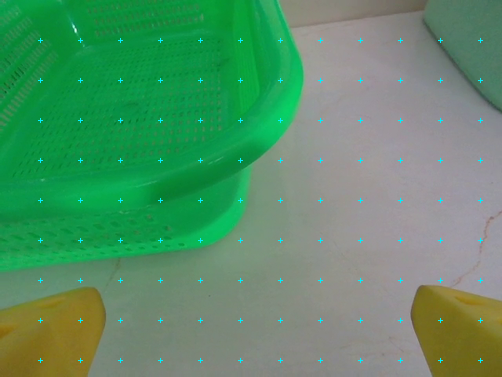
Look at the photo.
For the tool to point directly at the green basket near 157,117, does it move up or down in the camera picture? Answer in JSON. {"value": "up"}
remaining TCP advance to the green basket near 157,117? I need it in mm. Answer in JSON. {"value_mm": 198}
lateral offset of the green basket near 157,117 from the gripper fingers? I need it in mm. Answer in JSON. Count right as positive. {"right_mm": -85}
